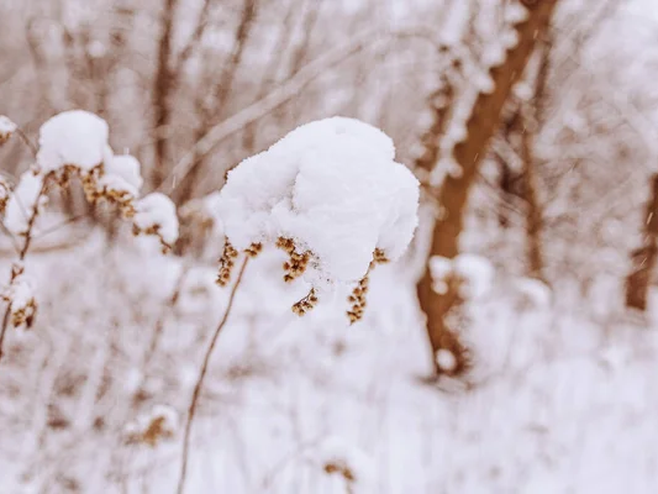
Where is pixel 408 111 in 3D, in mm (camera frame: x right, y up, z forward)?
(1871, 3209, 11547)

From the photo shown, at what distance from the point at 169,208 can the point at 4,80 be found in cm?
1170

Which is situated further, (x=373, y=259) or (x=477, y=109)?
(x=477, y=109)

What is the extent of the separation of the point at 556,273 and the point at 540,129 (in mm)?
2576

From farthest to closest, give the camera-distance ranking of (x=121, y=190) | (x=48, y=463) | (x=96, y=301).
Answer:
(x=96, y=301) > (x=48, y=463) > (x=121, y=190)

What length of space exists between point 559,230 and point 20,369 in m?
8.38

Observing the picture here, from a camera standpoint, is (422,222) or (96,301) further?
(422,222)

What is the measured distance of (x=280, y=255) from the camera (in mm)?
6571

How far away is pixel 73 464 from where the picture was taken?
2979mm

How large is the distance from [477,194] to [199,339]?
537cm

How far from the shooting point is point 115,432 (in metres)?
3.16

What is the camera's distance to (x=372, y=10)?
7.95 metres

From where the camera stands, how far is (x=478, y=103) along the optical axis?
3797 millimetres

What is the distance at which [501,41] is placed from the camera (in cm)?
365

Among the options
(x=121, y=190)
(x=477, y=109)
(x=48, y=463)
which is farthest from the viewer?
(x=477, y=109)

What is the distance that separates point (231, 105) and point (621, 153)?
766 centimetres

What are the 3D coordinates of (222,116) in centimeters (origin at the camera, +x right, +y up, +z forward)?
(-155, 190, 704)

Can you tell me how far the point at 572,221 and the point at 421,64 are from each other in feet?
12.6

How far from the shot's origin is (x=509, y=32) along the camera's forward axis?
11.8 feet

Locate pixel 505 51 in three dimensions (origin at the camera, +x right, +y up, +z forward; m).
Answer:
(1.30, 1.44, 3.61)

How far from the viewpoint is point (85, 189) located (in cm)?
143

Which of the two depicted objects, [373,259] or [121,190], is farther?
[121,190]

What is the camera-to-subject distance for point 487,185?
7.24m
